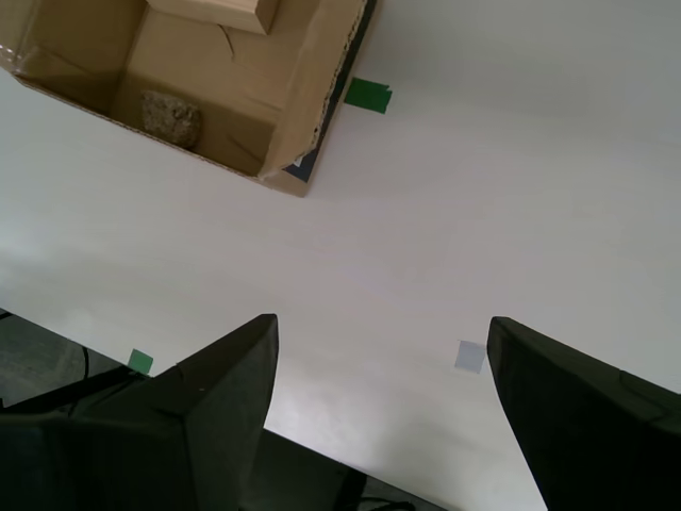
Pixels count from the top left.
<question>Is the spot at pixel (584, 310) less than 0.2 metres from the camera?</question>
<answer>no</answer>
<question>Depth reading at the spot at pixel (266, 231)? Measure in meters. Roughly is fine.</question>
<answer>around 0.40 metres</answer>
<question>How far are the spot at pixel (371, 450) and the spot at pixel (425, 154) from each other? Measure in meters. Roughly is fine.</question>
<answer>around 0.27 metres</answer>
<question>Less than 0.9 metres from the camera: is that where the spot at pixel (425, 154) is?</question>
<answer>yes</answer>
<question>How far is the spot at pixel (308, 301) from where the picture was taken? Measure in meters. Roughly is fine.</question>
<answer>around 0.39 metres</answer>
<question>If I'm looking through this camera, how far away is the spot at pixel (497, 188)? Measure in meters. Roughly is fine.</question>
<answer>around 0.36 metres</answer>
